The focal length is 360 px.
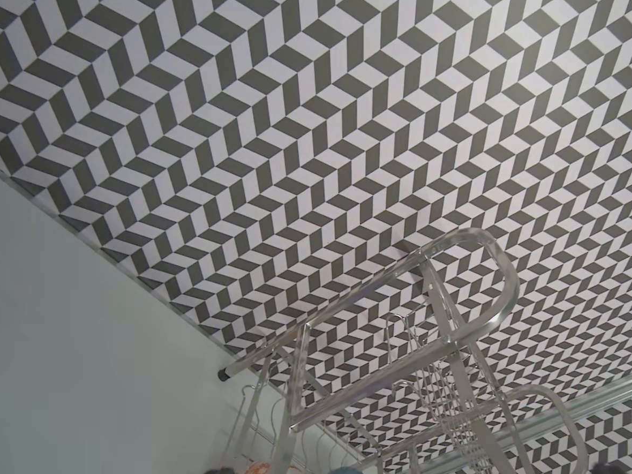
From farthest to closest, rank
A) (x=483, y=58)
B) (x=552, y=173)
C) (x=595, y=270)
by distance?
(x=595, y=270) → (x=552, y=173) → (x=483, y=58)

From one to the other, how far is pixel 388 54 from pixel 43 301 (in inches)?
17.21

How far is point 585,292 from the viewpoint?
0.523 metres

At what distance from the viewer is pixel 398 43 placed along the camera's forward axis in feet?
1.257

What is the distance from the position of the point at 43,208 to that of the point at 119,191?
0.083 meters

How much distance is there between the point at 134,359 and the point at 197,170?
9.16 inches

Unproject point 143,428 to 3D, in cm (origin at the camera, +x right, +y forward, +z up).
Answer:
(-19.2, 43.8, -20.8)

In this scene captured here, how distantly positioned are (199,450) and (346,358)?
0.260 m

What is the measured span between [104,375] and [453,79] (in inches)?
19.60

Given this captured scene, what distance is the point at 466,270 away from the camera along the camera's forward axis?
1.696 ft

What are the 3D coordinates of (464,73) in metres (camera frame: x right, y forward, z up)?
(0.168, 0.390, 0.169)

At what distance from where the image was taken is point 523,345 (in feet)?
1.930

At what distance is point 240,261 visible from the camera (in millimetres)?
527

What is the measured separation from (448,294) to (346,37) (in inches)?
12.99

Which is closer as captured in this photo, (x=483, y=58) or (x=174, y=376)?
(x=483, y=58)

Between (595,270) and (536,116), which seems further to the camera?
(595,270)

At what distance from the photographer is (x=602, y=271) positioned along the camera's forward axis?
0.500 meters

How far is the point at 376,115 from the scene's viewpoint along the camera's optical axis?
42.0 centimetres

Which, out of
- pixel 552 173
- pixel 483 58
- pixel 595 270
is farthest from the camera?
pixel 595 270

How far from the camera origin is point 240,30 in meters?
0.388

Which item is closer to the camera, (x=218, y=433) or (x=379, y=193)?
(x=379, y=193)

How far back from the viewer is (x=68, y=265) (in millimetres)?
477

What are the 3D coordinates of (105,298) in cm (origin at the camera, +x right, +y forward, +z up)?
(-25.1, 49.5, -7.5)
